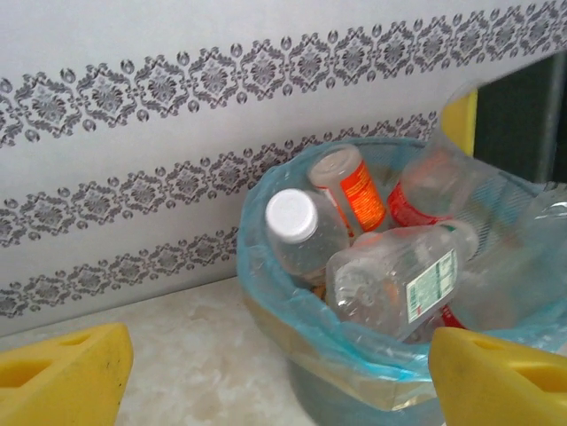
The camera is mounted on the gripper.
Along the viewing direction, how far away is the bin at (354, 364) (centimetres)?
~22 centimetres
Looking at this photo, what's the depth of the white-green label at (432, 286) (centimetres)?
~25 centimetres
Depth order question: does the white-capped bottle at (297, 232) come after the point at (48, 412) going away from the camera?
yes
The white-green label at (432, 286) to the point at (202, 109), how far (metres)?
~0.32 metres
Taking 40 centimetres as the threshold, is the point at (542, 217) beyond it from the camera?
no
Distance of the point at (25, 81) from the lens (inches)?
~14 inches
